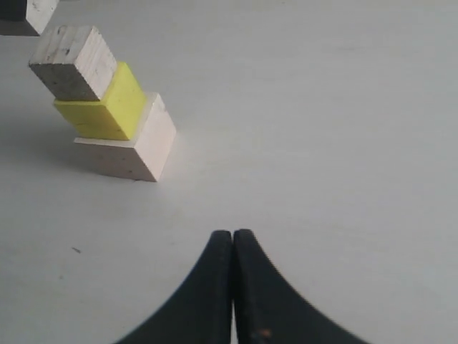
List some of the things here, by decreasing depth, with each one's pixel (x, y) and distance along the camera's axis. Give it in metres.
1. wooden block: [144, 157]; 0.410 m
2. yellow block: [117, 116]; 0.363 m
3. wooden block: [74, 63]; 0.305 m

